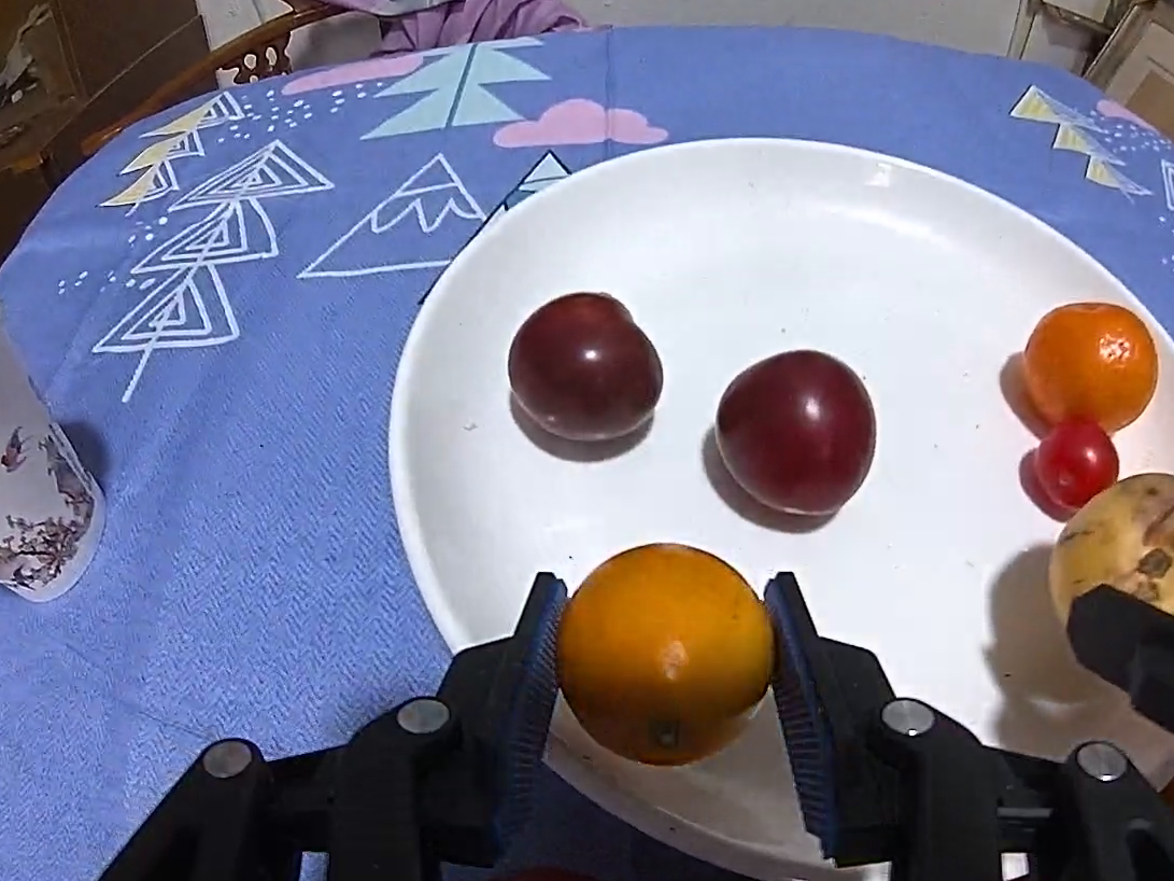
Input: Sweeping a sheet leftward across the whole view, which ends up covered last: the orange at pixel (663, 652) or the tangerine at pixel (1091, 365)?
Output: The orange.
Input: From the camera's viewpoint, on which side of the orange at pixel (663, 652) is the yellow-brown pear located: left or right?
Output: Right.
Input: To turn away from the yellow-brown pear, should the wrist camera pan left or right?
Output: Left.
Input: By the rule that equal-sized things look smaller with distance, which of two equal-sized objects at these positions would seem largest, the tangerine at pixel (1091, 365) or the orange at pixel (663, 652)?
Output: The orange.
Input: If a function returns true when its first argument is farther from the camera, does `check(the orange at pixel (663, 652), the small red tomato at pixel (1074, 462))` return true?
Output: No.
